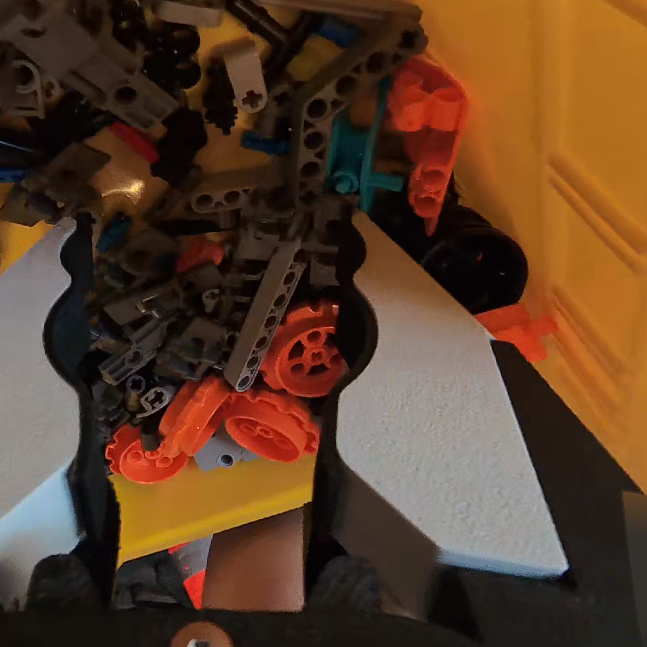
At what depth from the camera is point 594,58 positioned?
0.085 meters

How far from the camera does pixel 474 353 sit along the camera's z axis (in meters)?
0.096

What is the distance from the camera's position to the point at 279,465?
0.249 m

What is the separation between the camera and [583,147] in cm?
10.1

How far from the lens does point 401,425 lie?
82 mm

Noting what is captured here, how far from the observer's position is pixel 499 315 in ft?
0.501

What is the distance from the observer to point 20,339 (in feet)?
0.279

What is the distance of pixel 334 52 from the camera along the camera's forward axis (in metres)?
0.132

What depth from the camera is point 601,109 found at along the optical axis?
0.298ft
